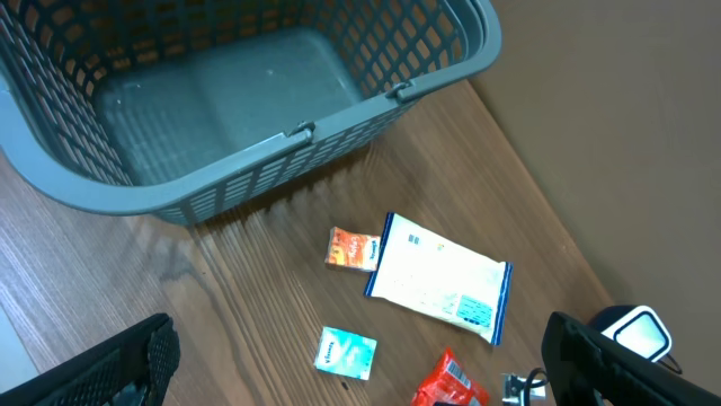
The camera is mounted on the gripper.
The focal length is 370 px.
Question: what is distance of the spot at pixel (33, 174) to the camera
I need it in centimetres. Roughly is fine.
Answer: 21 centimeters.

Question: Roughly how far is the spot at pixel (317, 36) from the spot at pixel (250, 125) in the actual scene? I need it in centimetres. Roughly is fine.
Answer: 20 centimeters.

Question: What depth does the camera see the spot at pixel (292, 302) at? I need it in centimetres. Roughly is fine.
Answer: 51 centimeters.

